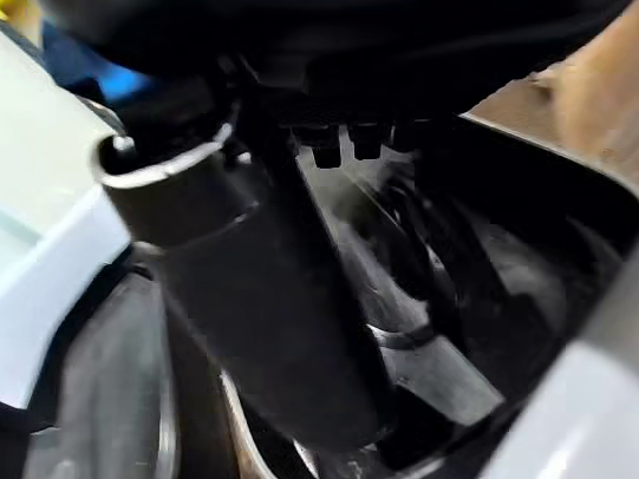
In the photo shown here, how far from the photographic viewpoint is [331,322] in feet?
0.237

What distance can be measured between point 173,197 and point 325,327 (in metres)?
0.037

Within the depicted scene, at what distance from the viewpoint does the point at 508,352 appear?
0.395 ft

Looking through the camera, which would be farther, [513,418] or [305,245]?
[513,418]

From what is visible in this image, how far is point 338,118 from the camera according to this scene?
0.236 feet

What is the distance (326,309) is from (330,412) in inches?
1.15

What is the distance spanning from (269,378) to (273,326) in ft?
0.047

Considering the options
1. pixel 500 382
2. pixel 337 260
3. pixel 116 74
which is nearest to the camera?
pixel 116 74

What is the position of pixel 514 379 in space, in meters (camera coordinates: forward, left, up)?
(0.114, -0.065, -0.047)

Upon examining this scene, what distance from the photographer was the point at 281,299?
2.59 inches

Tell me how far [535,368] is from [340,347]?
0.080 meters

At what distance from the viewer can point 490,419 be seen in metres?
0.104

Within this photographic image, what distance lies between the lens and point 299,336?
71 mm

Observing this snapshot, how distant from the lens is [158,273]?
0.062m

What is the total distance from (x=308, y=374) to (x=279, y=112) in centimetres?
5.4

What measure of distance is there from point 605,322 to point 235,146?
116 mm

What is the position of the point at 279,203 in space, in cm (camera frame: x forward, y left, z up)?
(6.0, 0.7, 0.6)

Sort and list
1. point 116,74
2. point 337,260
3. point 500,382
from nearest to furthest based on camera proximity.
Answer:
point 116,74
point 337,260
point 500,382

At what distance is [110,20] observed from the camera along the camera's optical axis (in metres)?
0.050

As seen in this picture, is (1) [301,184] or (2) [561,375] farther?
(2) [561,375]

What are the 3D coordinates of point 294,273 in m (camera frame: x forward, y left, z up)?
(0.065, 0.004, -0.006)

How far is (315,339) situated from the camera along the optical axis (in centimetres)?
7.2

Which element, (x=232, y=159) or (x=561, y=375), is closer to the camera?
(x=232, y=159)
